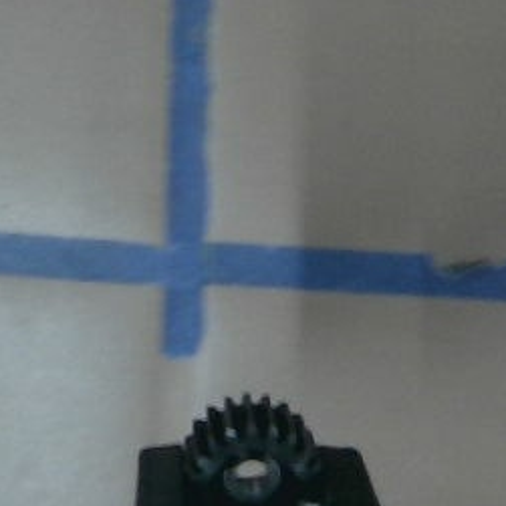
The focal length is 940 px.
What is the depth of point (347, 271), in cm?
21.3
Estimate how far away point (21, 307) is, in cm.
22.2
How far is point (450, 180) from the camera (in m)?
0.208
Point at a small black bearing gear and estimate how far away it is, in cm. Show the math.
Pixel: (248, 452)
Endpoints: (185, 476), (320, 468)
Apparent size = sqrt((320 - 185)^2 + (476 - 468)^2) = 135 px
Real size ≈ 2.1 cm
Depth = focal length * real size / apparent size = 940 * 2.1 / 135 = 14.6 cm
